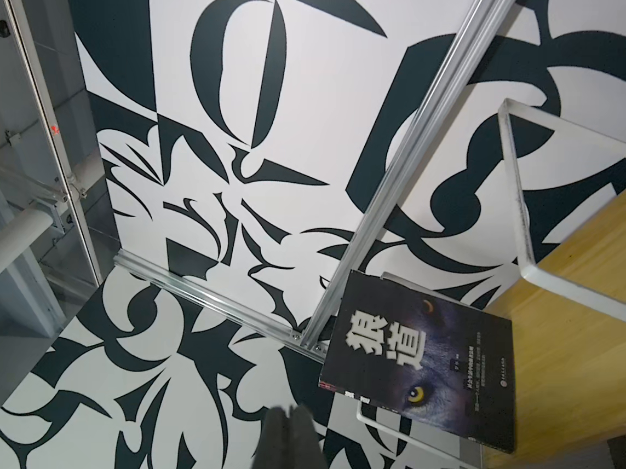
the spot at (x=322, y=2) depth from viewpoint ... 42cm
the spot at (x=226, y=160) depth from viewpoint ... 62cm
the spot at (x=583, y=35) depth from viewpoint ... 38cm
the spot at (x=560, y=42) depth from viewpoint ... 39cm
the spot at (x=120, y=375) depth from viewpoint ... 81cm
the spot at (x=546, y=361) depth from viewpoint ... 40cm
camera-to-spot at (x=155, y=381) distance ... 83cm
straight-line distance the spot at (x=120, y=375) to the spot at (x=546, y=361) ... 80cm
